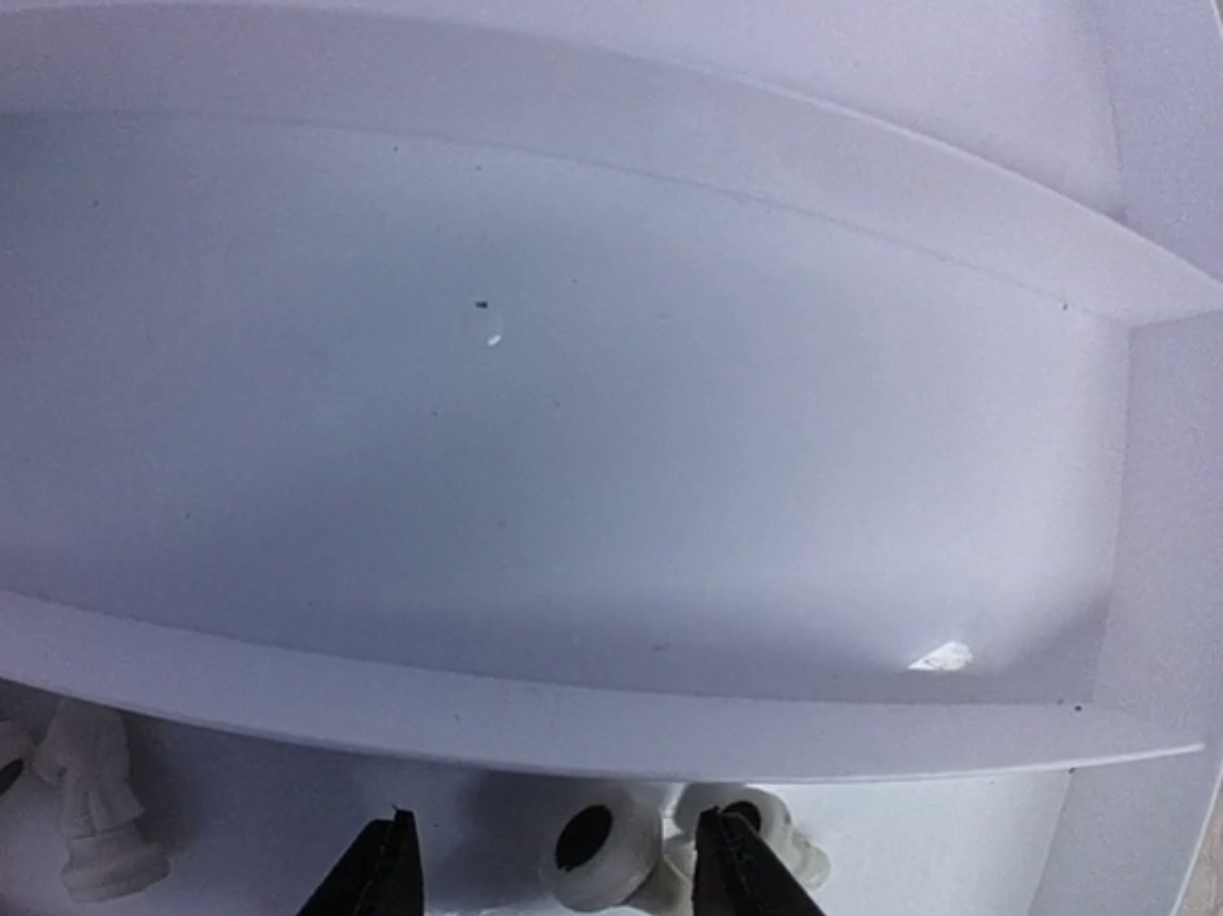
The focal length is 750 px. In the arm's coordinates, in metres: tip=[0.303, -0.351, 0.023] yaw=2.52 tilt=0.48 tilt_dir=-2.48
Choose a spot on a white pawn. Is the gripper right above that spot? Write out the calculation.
White pawn: pixel (85, 753)
Spot straight below the gripper: (546, 821)
Error right in the image: about -0.069 m
Error up in the image: about 0.011 m
Image right, in the arm's axes = (cos(yaw), sin(yaw)) = (cos(2.52), sin(2.52)) = (-0.813, 0.582)
Image up, in the arm's axes = (-sin(yaw), cos(yaw)) = (-0.582, -0.813)
Move = error right * image right + error up * image up = -0.069 * (-0.813, 0.582) + 0.011 * (-0.582, -0.813) = (0.050, -0.049) m
New position = tip + move = (0.303, -0.351) + (0.050, -0.049) = (0.353, -0.400) m
Distance to move = sqrt(0.050^2 + (-0.049)^2) = 0.070 m
Lined up (within 0.02 m)? 0.070 >= 0.02, so no
